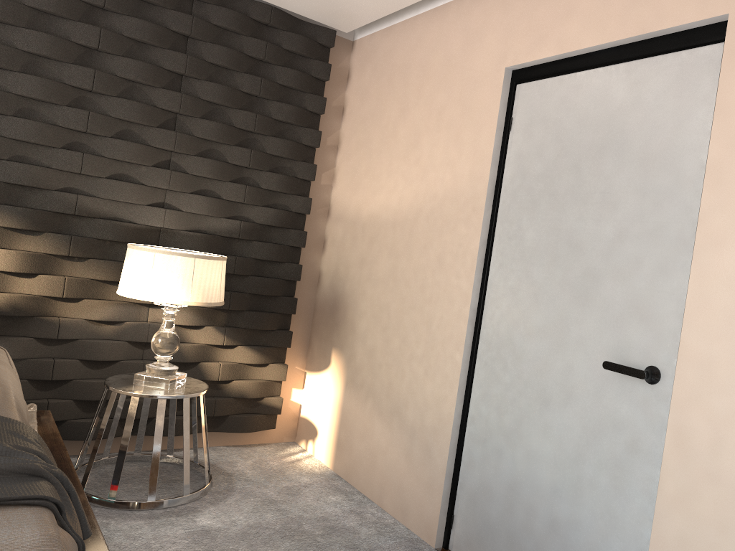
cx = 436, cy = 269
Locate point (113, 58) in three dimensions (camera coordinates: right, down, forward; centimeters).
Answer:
(-157, -102, 306)

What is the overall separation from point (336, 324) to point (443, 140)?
1.28 metres

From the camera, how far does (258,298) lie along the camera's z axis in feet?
11.9

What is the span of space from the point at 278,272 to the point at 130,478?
4.27 feet

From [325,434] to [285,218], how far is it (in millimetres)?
1260

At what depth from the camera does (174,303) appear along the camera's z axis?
2.73 m

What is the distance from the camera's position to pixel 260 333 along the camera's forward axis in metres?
3.65

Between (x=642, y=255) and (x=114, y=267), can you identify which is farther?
(x=114, y=267)

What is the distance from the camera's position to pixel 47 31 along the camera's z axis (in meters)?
2.89

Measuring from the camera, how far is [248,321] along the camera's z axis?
3573 millimetres

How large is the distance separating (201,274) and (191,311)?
652 mm

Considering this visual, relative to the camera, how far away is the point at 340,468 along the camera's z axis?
11.3 feet

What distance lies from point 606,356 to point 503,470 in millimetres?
683

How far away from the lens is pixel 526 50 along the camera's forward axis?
2.61m

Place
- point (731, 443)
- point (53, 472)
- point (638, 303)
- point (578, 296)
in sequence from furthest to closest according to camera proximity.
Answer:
point (578, 296), point (638, 303), point (731, 443), point (53, 472)

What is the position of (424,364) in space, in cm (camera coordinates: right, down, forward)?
(-6, 44, 293)

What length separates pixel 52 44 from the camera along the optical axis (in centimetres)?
288

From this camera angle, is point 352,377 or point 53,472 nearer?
point 53,472

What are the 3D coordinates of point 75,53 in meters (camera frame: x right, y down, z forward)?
(-1.69, -1.01, 2.96)

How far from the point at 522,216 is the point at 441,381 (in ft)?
2.68

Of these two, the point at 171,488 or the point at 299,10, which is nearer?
the point at 171,488

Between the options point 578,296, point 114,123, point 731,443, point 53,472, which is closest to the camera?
point 53,472

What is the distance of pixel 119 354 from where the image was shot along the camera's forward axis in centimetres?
318
